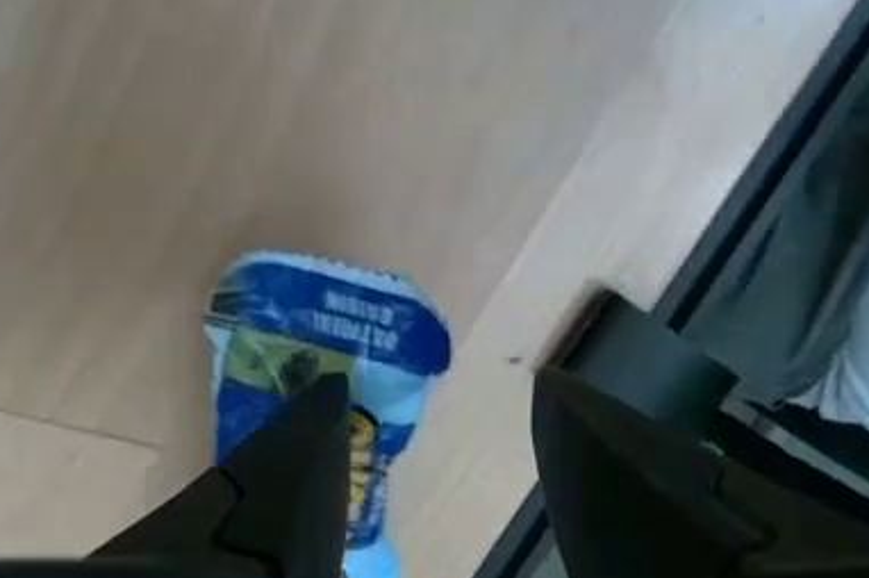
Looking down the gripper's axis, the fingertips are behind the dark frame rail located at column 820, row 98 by 5.9 cm.
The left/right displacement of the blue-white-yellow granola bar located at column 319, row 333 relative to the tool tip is 1.7 cm left.
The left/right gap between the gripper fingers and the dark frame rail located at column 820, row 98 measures 8.3 cm right.
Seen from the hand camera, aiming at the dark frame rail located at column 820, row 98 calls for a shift up.
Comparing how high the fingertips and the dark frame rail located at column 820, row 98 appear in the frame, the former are lower.
